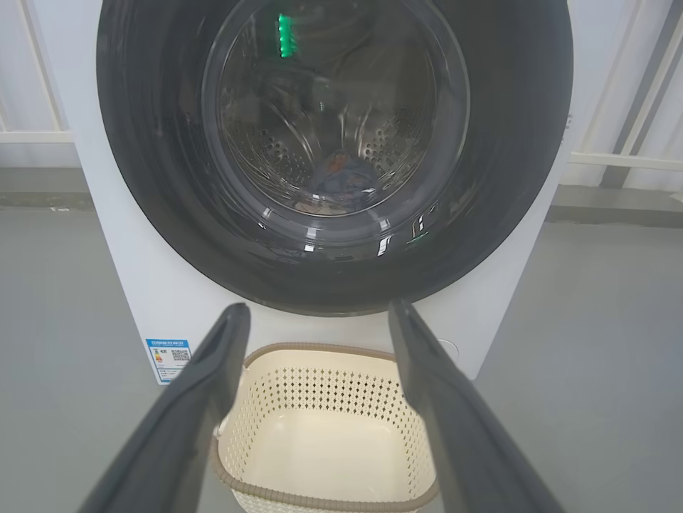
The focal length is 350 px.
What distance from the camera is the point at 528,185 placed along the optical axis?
37.5 cm

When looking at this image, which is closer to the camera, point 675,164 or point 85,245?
point 85,245

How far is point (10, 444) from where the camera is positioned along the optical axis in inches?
18.85

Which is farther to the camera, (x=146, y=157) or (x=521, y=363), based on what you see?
(x=521, y=363)

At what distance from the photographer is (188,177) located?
37.2 centimetres

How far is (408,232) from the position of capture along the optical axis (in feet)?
1.419

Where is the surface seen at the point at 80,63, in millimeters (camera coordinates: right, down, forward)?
(-255, -189, 311)

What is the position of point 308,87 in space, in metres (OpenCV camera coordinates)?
(-0.038, -0.193, 0.387)

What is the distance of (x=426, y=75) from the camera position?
14.51 inches

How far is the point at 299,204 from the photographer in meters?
0.446

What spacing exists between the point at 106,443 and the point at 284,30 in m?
0.616

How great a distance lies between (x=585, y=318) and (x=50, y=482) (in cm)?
107.2

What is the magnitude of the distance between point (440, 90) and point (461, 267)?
20.7 cm

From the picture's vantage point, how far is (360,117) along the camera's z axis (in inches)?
16.12

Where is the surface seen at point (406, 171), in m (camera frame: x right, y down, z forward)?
(0.083, -0.107, 0.433)

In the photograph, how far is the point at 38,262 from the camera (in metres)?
0.786

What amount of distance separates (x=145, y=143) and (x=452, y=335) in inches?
19.70

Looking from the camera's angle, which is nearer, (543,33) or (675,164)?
(543,33)

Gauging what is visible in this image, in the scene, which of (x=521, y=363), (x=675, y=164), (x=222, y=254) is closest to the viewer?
(x=222, y=254)

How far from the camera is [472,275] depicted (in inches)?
19.51

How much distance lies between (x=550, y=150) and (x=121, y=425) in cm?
69.9

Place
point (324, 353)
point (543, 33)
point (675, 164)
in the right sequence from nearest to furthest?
point (543, 33) → point (324, 353) → point (675, 164)

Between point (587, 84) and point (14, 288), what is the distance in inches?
43.11
